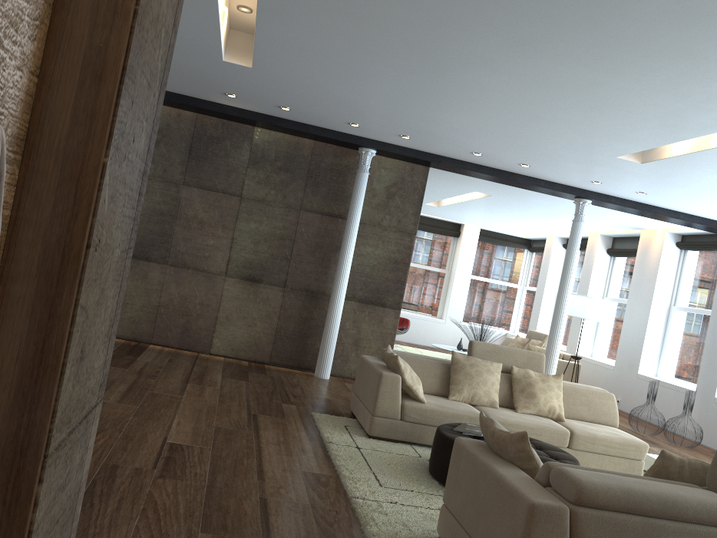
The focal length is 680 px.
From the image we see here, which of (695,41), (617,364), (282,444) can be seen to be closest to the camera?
(695,41)

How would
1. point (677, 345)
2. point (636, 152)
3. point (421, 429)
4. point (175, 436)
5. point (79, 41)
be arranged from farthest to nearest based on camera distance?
point (677, 345) → point (636, 152) → point (421, 429) → point (175, 436) → point (79, 41)

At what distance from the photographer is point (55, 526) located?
43.2 inches

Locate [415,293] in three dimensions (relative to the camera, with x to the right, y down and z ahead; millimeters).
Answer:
(1361, 585, 16230)

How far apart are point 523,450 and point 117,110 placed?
2825mm

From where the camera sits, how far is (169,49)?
4.17ft

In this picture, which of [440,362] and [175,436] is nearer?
[175,436]

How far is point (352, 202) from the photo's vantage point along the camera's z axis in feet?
27.7

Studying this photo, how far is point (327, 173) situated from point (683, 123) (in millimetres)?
4432

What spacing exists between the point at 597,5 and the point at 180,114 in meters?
5.85

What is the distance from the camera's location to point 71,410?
1.03 meters

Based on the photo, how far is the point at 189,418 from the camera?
207 inches

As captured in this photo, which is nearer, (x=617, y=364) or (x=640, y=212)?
(x=640, y=212)

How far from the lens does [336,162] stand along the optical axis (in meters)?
8.66

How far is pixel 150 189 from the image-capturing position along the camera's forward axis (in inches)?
326

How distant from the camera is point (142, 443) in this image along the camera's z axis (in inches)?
173

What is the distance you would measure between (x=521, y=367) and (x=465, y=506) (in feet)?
11.2

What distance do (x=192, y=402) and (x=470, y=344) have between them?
8.76 ft

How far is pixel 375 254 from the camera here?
28.8 feet

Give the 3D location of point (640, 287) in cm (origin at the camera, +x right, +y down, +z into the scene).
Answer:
(469, 31, 1136)

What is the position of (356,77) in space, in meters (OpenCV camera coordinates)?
(-0.02, -1.63, 5.82)

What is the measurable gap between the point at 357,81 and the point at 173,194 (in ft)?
11.0

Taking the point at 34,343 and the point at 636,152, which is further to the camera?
the point at 636,152
